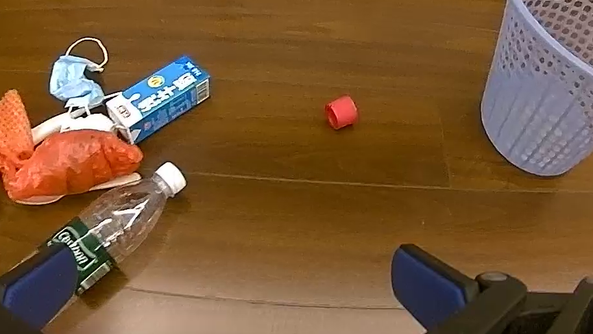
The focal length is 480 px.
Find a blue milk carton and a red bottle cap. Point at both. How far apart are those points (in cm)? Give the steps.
Blue milk carton: at (176, 88), depth ≈ 56.9 cm
Red bottle cap: at (342, 112), depth ≈ 56.3 cm
Gap across the image ≈ 19.9 cm
Depth gap = 56.9 − 56.3 = 0.6 cm
Total distance = √(gap across the image² + depth gap²) = √(19.9² + 0.6²) = 19.9 cm
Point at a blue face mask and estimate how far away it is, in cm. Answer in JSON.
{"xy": [68, 82], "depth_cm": 59.8}
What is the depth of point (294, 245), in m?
0.495
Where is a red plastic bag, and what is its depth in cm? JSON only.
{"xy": [71, 161], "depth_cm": 48.9}
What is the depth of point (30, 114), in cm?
61.6
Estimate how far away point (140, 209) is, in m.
0.483
